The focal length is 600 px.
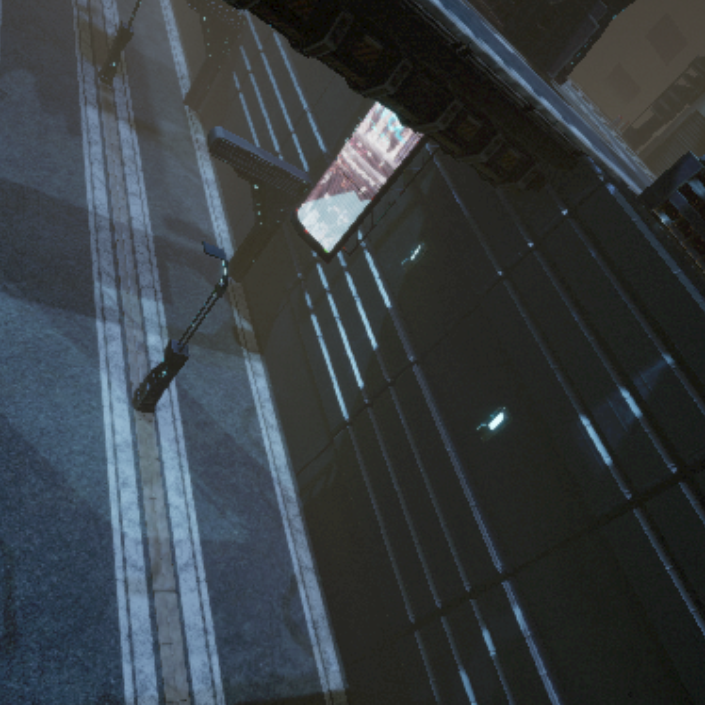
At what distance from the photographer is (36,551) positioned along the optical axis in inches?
495

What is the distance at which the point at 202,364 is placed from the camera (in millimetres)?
19784

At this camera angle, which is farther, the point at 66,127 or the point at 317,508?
the point at 66,127

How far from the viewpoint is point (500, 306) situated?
1412 cm

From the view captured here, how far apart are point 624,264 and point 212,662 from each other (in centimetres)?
1238

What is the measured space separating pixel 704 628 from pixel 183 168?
83.1 ft

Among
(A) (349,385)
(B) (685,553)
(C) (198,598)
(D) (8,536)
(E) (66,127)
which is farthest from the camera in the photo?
(E) (66,127)

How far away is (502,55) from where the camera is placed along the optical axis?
40.3ft

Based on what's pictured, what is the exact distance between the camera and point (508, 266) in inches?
564

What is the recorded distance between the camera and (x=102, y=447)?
15.3 meters

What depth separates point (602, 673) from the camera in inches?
406

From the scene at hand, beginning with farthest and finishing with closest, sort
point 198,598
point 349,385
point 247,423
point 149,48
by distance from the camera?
point 149,48 > point 247,423 > point 349,385 > point 198,598

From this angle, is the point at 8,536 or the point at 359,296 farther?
the point at 359,296

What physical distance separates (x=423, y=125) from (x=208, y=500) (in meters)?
10.7

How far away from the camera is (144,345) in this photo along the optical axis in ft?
61.3

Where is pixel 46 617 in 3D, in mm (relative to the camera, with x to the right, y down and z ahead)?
(-6270, 5448, 11768)

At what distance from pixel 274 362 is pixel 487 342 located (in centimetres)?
922

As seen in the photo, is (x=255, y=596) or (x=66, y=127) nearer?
(x=255, y=596)

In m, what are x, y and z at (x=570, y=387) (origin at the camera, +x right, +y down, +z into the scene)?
(4.47, 0.78, 12.33)

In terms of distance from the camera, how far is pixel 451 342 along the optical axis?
602 inches

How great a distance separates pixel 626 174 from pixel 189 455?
13.4 metres

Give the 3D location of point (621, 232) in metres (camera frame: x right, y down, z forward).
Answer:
(5.31, -2.27, 12.30)

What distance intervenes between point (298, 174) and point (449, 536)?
13.6 m
